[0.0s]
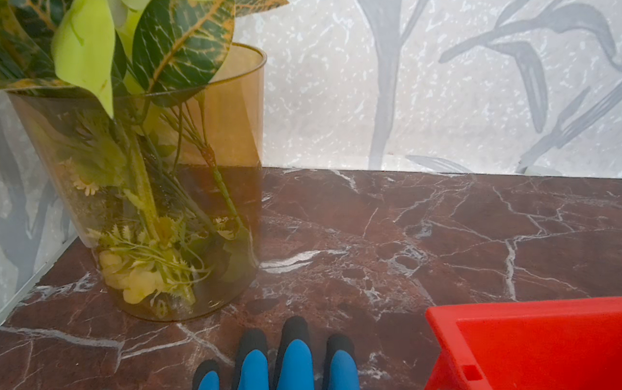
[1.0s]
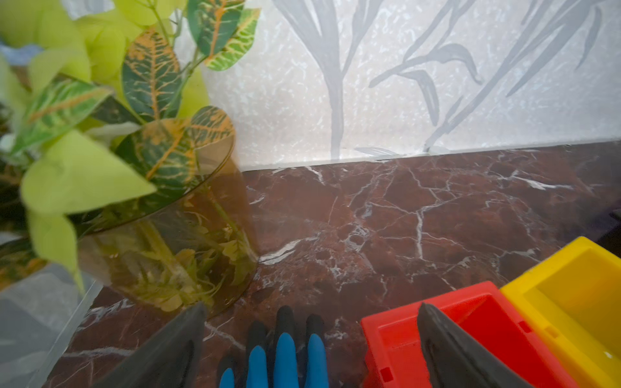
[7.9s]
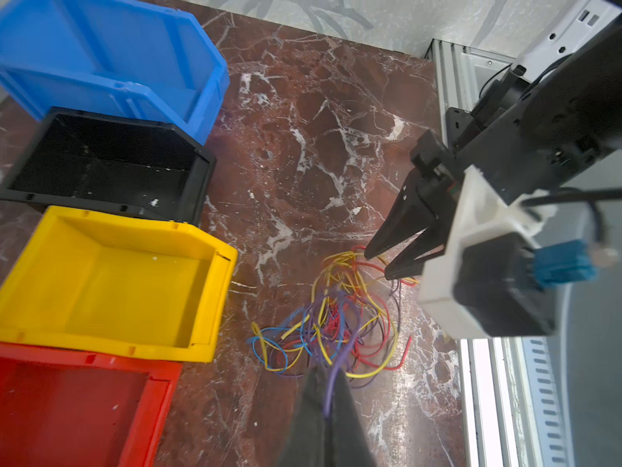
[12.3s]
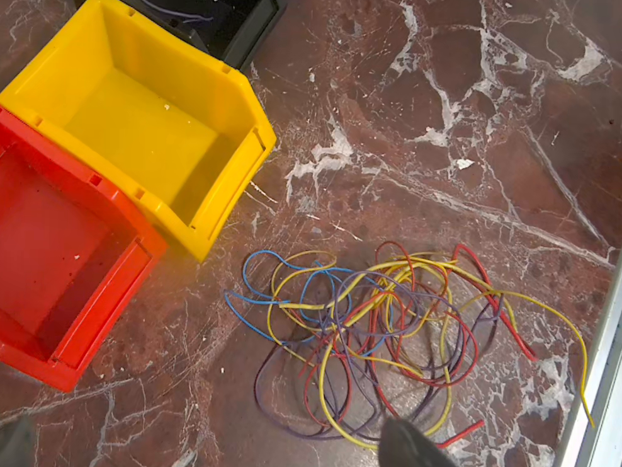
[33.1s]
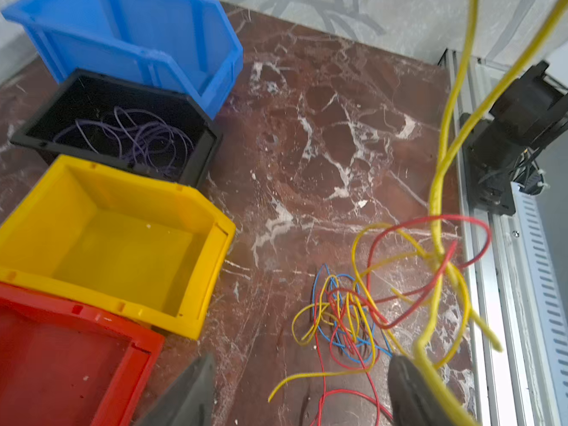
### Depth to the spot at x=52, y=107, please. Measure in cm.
33.4 centimeters

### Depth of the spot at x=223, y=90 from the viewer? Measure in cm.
44.0 centimeters

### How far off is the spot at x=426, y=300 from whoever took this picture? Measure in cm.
34.4 centimeters

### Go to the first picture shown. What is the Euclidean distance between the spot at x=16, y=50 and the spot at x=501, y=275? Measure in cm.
36.6 centimeters

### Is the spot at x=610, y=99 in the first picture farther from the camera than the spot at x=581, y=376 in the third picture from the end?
Yes

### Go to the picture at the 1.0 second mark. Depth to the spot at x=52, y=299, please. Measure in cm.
27.1 centimeters

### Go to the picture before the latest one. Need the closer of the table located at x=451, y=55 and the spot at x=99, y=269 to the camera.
The spot at x=99, y=269

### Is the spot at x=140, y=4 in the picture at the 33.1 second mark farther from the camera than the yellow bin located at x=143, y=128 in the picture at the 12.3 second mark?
Yes

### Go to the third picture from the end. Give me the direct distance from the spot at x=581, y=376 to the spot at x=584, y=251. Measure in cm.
39.4 centimeters

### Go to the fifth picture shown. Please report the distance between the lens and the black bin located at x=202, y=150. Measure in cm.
37.8 centimeters

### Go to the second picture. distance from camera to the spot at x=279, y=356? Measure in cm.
19.5 centimeters

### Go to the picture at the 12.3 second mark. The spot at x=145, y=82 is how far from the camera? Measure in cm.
35.8 centimeters

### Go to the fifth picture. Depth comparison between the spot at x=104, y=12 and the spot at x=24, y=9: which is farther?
The spot at x=104, y=12

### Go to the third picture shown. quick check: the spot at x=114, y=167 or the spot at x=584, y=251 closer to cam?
The spot at x=584, y=251

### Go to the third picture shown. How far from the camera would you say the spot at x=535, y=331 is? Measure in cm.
9.7 centimeters

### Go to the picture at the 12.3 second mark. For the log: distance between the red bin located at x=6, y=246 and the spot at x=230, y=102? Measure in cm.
21.3 centimeters

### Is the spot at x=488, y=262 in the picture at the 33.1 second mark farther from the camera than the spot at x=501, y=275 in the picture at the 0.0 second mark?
Yes

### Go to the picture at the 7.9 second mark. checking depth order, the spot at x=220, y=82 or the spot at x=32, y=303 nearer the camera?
The spot at x=32, y=303

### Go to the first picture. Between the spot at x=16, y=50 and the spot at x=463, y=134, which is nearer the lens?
The spot at x=16, y=50

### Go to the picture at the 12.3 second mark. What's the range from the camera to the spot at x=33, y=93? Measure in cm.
26.9 centimeters

